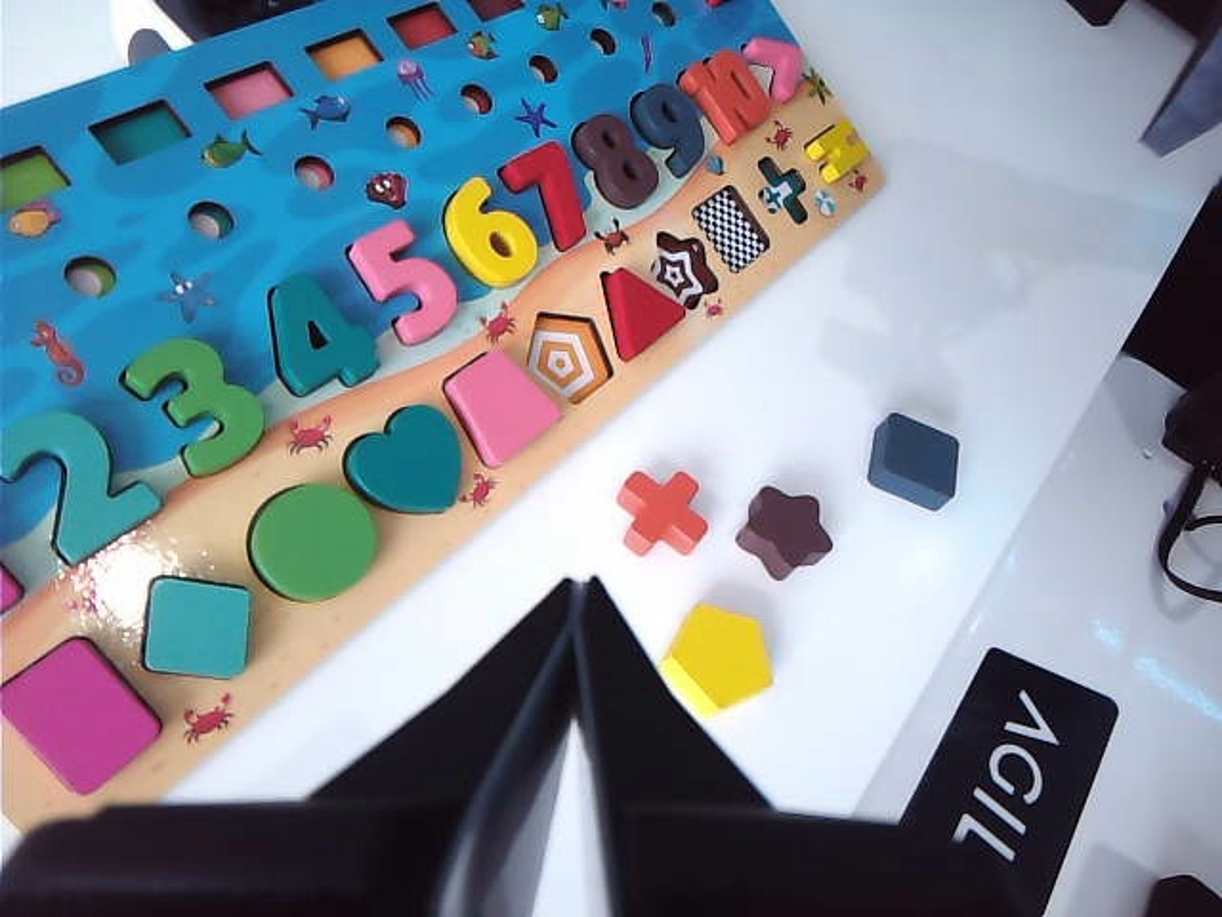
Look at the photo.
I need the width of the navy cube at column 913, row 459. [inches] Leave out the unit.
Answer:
1.5
